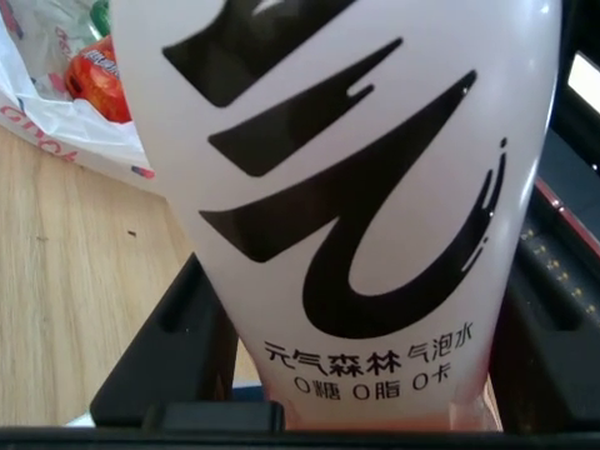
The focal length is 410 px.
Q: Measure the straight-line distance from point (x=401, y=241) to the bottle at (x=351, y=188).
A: About 1.2 cm, straight-line.
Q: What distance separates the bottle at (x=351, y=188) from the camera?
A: It's about 5.6 cm away.
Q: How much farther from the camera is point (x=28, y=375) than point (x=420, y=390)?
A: Depth difference is 7.9 cm.
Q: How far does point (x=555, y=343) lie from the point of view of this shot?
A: Estimated at 7.3 cm.
